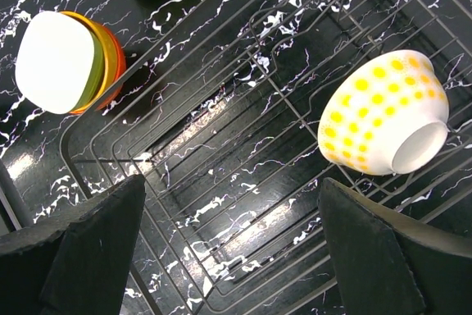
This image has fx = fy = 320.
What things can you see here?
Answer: I can see a spotted bowl, a wire rack, a few colorful stacked bowls or cups, and a black surface with white veins.
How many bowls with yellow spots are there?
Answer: There is one bowl with yellow spots.
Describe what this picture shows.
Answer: A gripper is held over a dark wire rack with a yellow-spotted white bowl tipped on its side, while a colorful stack of bowls or cups sits nearby on a black marbled surface.
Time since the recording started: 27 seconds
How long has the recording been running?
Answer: 27 seconds
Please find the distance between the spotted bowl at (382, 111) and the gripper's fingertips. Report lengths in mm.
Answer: About 157 mm
